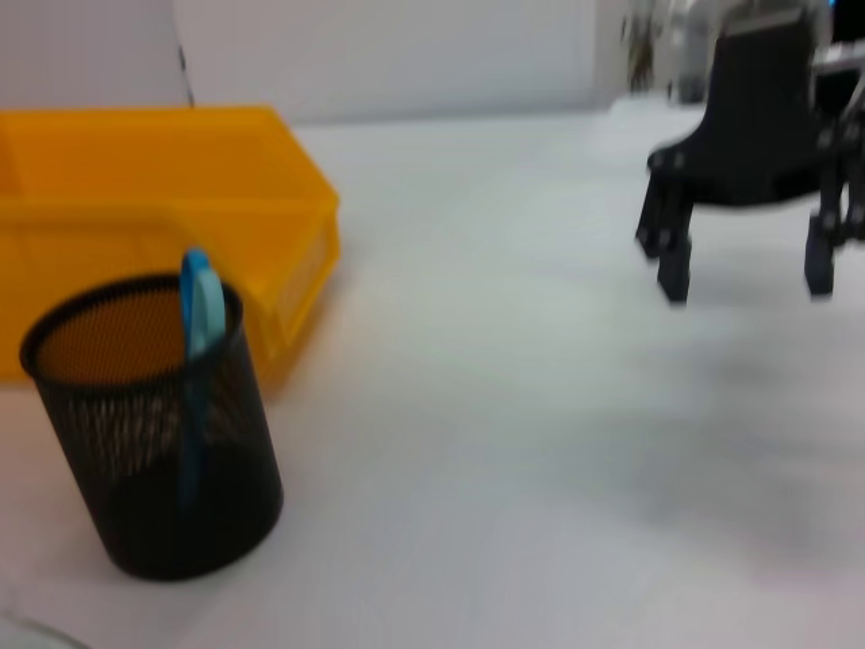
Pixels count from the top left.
the pen holder at 118,392 is the destination; in depth from the camera, the yellow bin at 262,215 goes closer
Sliding the yellow bin at 262,215 over to the pen holder at 118,392 would move it in the image in this vertical direction: down.
Centring the yellow bin at 262,215 horizontally in the photo means moving it to the right.
